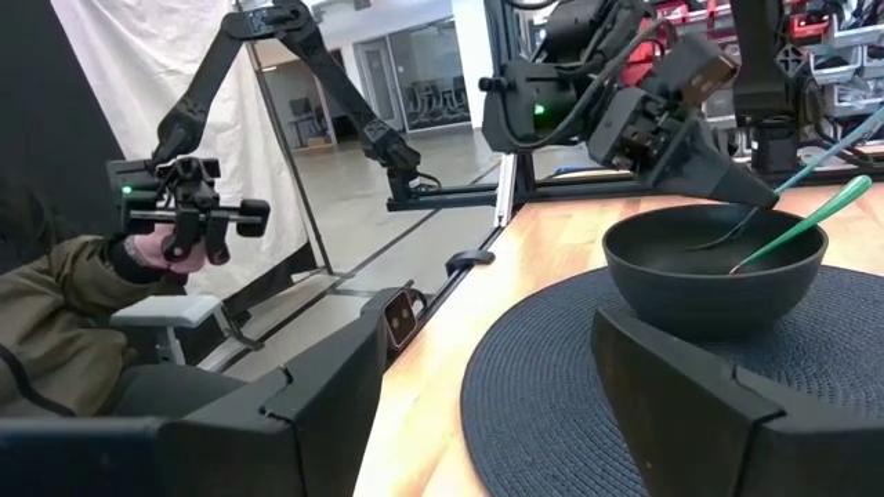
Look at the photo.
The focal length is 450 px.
A stop to keep the slim green-handled utensil at (854, 188) from being dragged toward the gripper should go on which side of the slim green-handled utensil at (854, 188), left or right, in the camera's view?
A. left
B. right
A
Would a small leftward step of the gripper, as seen by the wrist camera, shrink its side-to-side gap to the slim green-handled utensil at (854, 188)?
A. yes
B. no
B
